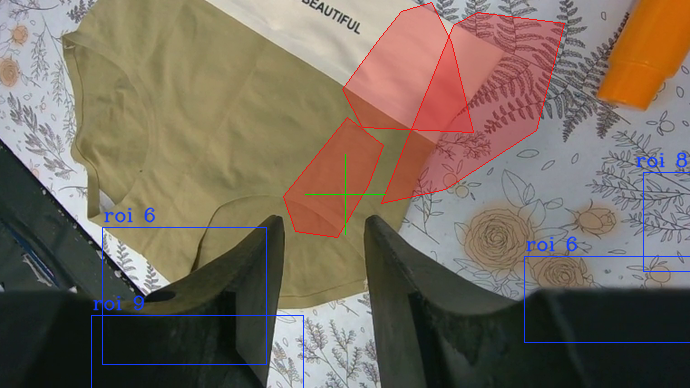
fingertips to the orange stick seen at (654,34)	0.197 m
